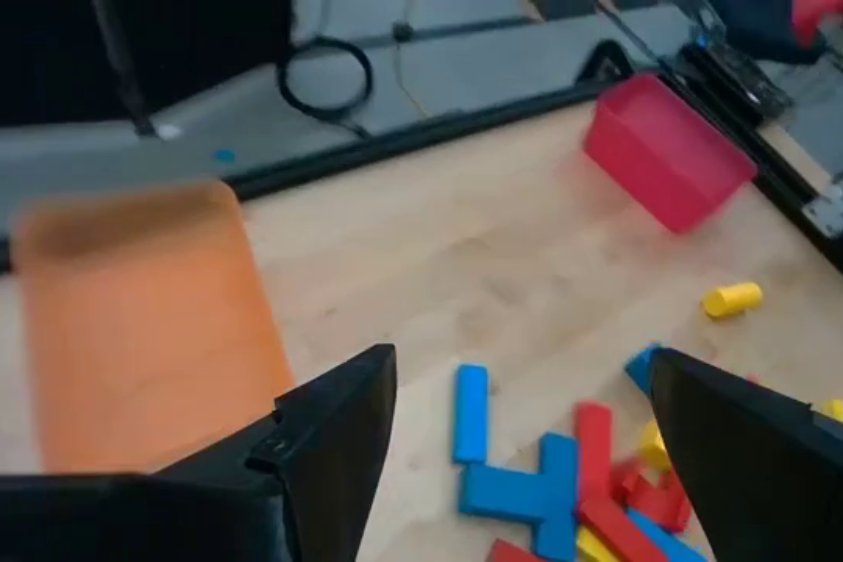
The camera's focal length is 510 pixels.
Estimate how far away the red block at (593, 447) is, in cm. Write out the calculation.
Real size ≈ 7.4 cm
Edges: (593, 403), (593, 495)
Apparent size = 495 - 403 = 92 px
Depth = focal length · real size / apparent size = 510 · 7.4 / 92 = 41.0 cm
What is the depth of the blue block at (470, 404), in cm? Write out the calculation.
Real size ≈ 7.5 cm
Edges: (470, 366), (470, 462)
Apparent size = 462 - 366 = 96 px
Depth = focal length · real size / apparent size = 510 · 7.5 / 96 = 39.8 cm
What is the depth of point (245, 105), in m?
1.593
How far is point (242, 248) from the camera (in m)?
0.380
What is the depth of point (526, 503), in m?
0.362
